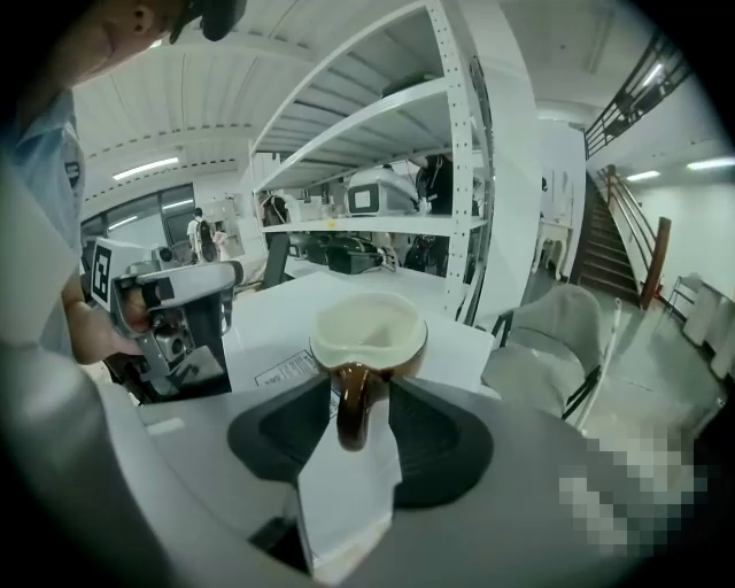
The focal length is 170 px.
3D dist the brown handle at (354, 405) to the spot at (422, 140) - 111.8cm
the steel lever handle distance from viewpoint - not in the image
